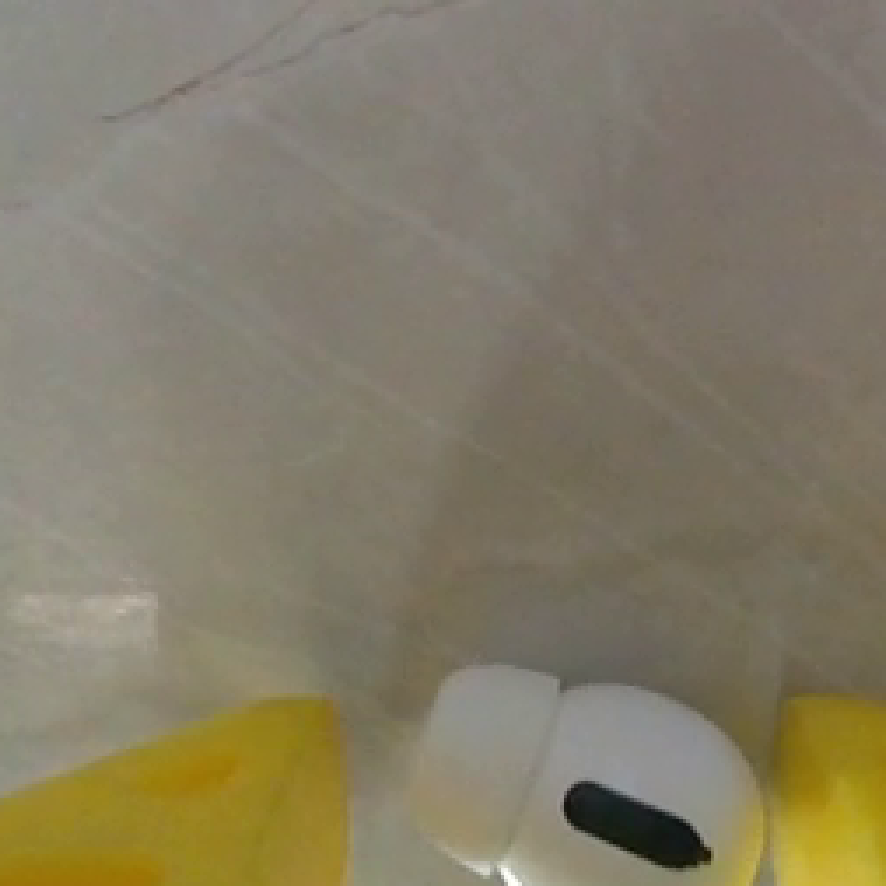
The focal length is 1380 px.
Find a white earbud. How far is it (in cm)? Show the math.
Pixel: (600, 796)
Opposite edges: (471, 868), (758, 801)
Size in the image = √((758 − 471)² + (868 − 801)²) = 295 px
Physical size ≈ 1.8 cm
Depth = focal length × physical size ÷ size in the image = 1380 × 1.8 ÷ 295 = 8.4 cm
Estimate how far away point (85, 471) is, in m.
0.089
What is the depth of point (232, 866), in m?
0.068
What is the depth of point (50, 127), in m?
0.080
